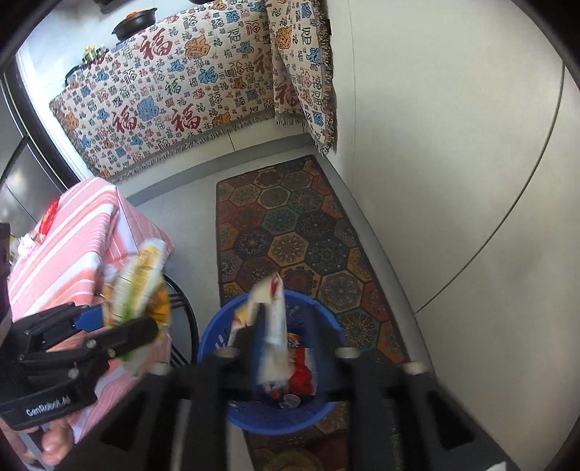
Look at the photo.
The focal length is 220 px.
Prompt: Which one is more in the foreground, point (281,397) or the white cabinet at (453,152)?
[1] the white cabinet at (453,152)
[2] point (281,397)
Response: 1

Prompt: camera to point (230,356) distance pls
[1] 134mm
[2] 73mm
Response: 2

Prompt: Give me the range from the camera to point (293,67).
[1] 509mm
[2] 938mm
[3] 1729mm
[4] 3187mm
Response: 1

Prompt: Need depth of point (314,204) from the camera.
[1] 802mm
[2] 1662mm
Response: 1

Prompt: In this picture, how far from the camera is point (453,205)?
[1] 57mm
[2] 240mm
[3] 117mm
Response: 2

